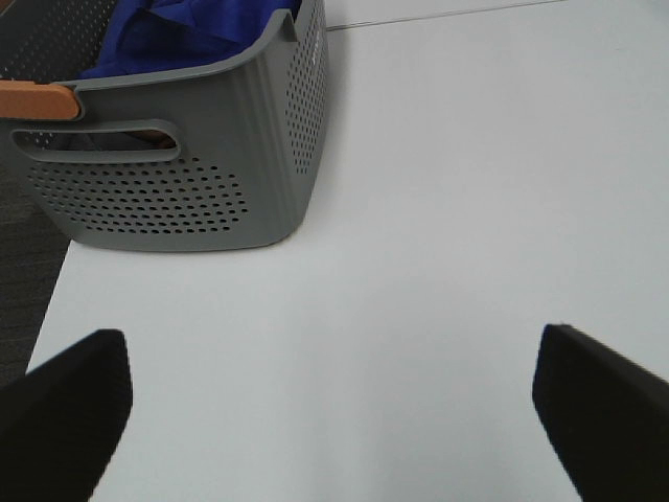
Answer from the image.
In this wrist-cam shot, is the grey perforated basket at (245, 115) right of the fingers? True or false? False
Could you tell me how far to the left or right the orange handle grip is from the fingers? Left 18.7 cm
How far is the grey perforated basket beyond where the jaws currently end, along the gripper axis? 25.0 cm
Along the gripper frame's vertical axis, how far is the grey perforated basket from where the gripper points? Up 2.0 cm
